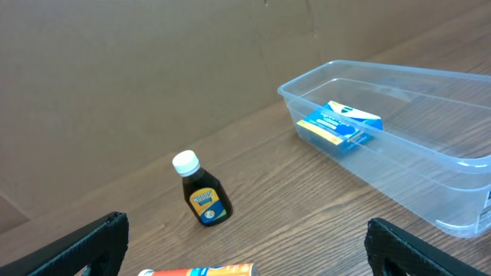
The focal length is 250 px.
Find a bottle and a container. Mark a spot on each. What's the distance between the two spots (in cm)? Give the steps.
Bottle: pixel (207, 199), depth: about 32.6 cm
Container: pixel (423, 161), depth: about 20.6 cm
Offset in the image plane: about 20.8 cm
Depth offset = 32.6 - 20.6 = 12.0 cm
Distance = sqrt(offset in the image plane^2 + depth offset^2) = sqrt(20.8^2 + 12.0^2) = 24.0 cm
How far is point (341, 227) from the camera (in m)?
0.28
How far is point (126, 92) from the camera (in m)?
0.53
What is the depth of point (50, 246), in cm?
6.5
